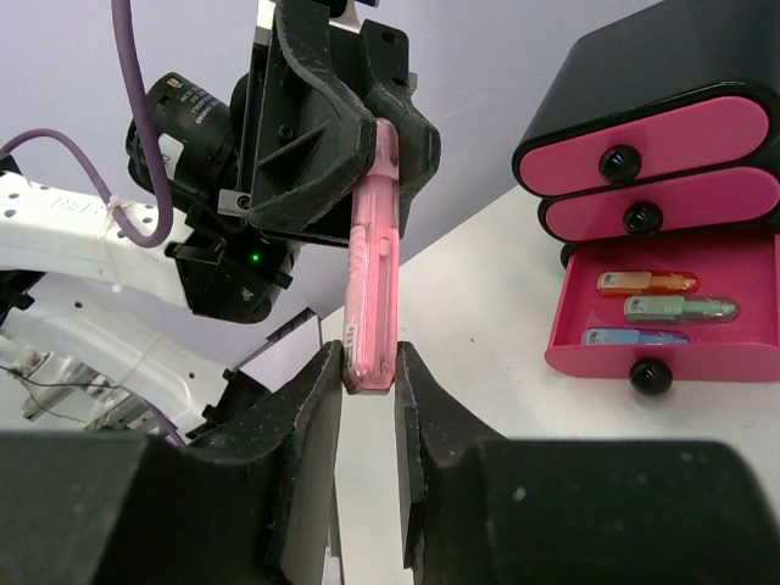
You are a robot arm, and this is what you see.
Give the horizontal offset in the image from the fingertips to the orange-capped highlighter at (x=613, y=283). Tell me briefly. 21.9cm to the right or so.
From where this photo was taken, how far away is the pink drawer at (x=729, y=195)? Tell me briefly. About 35.4cm from the camera.
From the wrist camera view, how far is the bottom drawer at (x=733, y=262) from the fingertips? Answer in a sentence. It measures 40.3cm.
Which way is the pink drawer at (x=729, y=195) from the fingertips, left or right, and how far? Tell me briefly. Estimate: 26.0cm to the right.
How far away along the pointing direction is the orange-capped highlighter at (x=613, y=283) from the gripper fingertips? Tell me briefly. 22.0cm more.
